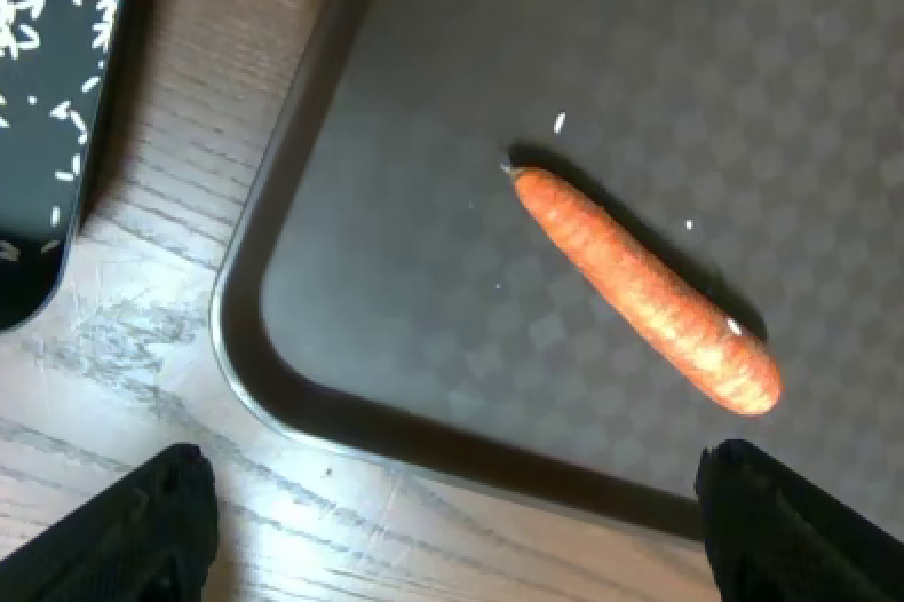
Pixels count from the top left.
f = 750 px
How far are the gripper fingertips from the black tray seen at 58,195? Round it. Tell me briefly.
Roughly 8 inches.

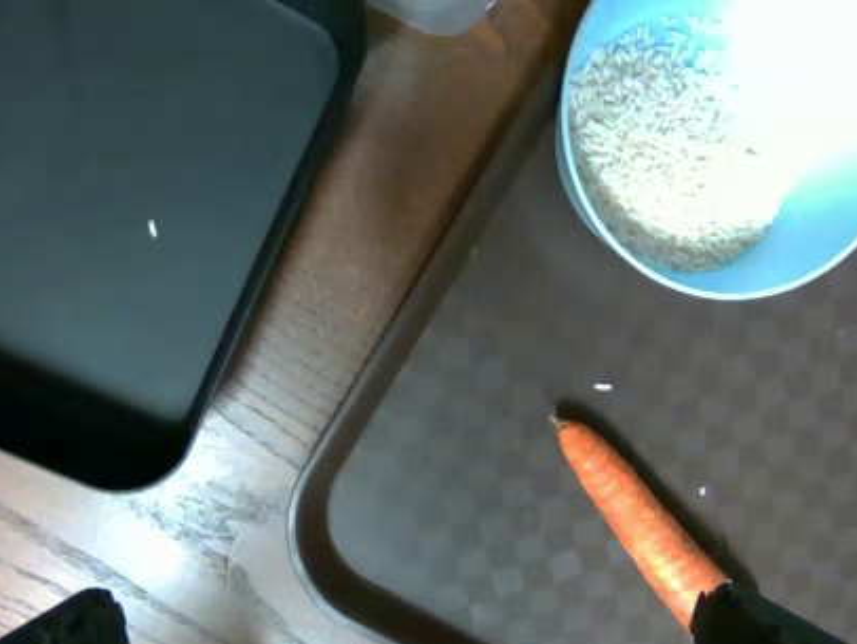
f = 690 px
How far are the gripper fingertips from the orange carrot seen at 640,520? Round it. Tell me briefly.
Roughly 8 inches.

